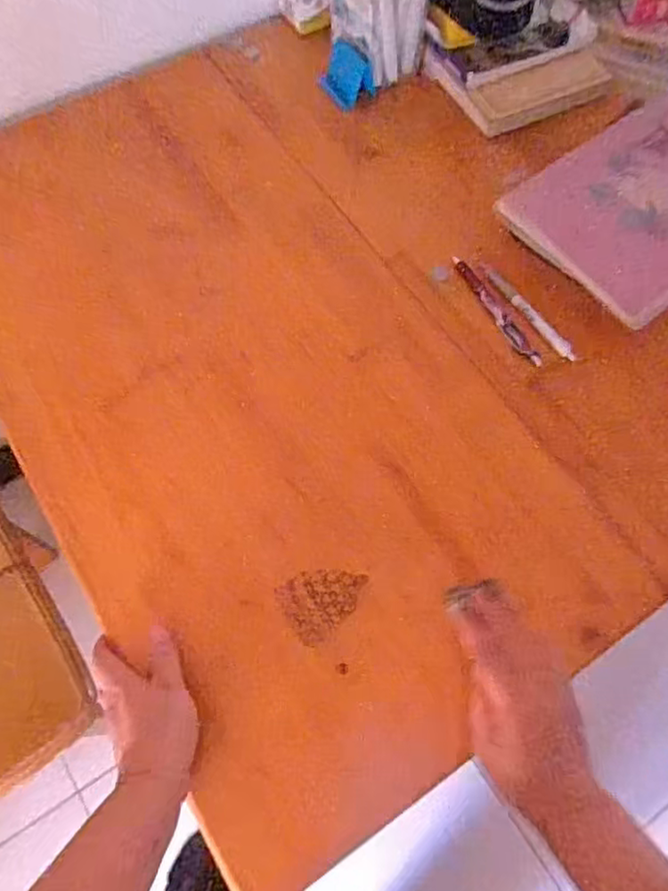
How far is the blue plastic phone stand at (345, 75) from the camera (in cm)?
73.0
